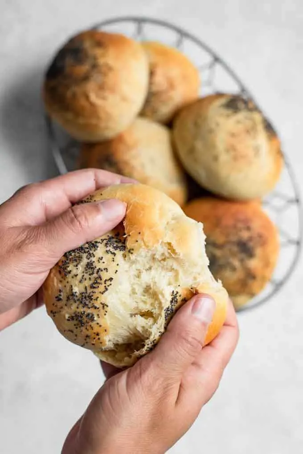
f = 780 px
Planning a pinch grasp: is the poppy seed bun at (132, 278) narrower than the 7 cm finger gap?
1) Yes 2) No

2) No

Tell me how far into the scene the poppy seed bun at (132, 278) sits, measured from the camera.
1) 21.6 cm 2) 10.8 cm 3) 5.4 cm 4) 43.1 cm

4) 43.1 cm

